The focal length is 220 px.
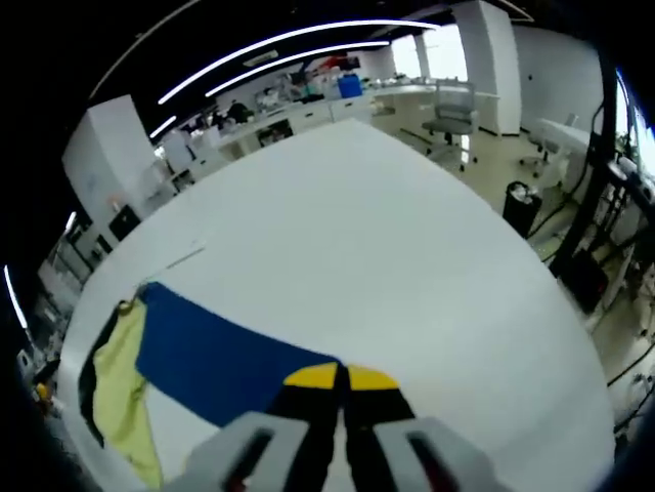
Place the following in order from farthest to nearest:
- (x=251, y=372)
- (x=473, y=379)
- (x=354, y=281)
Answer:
(x=354, y=281) → (x=251, y=372) → (x=473, y=379)

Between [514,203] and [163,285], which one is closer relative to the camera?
[163,285]

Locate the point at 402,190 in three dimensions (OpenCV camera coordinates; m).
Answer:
(0.096, -0.111, 0.299)

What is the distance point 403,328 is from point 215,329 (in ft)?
0.636

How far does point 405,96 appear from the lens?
180.1 centimetres

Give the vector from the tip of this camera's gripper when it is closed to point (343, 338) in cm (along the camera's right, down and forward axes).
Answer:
(-0.7, 0.8, 4.7)

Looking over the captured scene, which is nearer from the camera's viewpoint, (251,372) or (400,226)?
(251,372)

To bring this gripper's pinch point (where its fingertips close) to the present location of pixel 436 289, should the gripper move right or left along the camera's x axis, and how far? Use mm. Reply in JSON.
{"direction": "right", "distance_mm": 79}

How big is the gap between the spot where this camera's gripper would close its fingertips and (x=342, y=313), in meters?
0.065

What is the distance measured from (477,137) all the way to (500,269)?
11.458ft

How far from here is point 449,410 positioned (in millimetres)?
113

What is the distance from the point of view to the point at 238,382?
0.149 m

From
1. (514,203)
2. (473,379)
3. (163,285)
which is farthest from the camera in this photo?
(514,203)

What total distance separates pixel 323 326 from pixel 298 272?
77 millimetres

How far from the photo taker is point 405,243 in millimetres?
228

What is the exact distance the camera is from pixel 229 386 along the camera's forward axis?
0.486 ft

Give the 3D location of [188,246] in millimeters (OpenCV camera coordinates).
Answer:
(-311, -37, 369)

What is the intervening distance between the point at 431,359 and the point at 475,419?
0.209 ft

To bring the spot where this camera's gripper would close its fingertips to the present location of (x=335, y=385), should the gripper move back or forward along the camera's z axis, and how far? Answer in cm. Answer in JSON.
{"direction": "back", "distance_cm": 3.9}

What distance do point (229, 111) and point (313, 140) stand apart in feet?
17.845

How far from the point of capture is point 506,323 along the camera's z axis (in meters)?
0.139

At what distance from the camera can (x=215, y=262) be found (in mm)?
299

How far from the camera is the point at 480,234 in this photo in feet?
0.683

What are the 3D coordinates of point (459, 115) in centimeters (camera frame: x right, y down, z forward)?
(125.6, -155.3, 157.7)

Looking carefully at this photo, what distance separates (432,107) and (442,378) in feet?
8.913

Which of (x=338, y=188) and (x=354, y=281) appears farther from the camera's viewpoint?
(x=338, y=188)

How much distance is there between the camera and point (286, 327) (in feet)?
0.642
